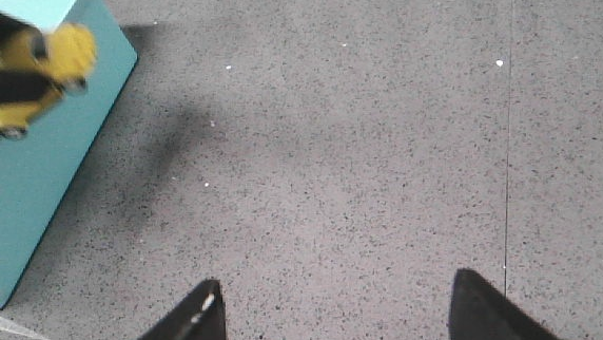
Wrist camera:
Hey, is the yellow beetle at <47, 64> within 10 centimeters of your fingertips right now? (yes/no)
No.
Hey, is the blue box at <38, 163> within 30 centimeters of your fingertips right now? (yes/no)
No.
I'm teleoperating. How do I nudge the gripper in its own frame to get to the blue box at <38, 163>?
Left by 26.8 centimeters, then down by 8.5 centimeters, then forward by 33.8 centimeters.
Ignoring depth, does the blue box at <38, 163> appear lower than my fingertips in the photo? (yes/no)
No.
